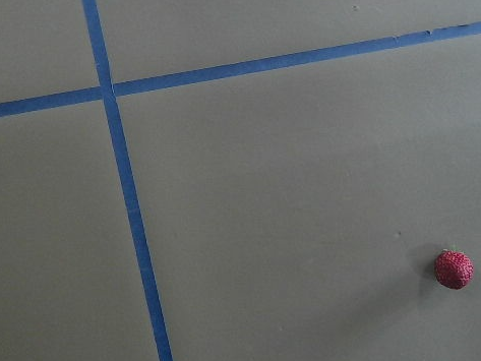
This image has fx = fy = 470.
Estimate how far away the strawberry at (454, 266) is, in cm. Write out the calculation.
Actual size ≈ 2.9 cm
Edges: (445, 285), (461, 253)
Apparent size = √((461 − 445)² + (285 − 253)²) = 36 px
Depth = focal length × actual size ÷ apparent size = 470 × 2.9 ÷ 36 = 37.9 cm
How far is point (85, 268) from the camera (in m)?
0.358
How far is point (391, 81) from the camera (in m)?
0.394
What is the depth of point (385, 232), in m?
0.395
